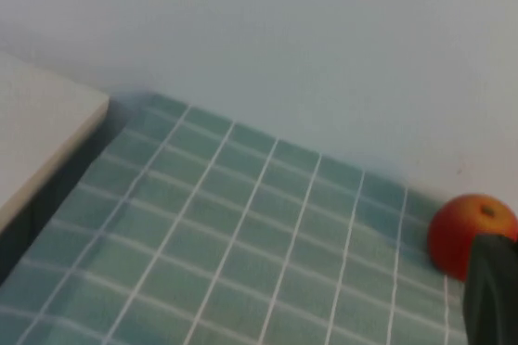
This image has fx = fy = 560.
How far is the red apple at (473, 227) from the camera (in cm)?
51.1
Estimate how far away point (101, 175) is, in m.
0.493
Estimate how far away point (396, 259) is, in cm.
52.8
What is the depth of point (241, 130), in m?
0.603
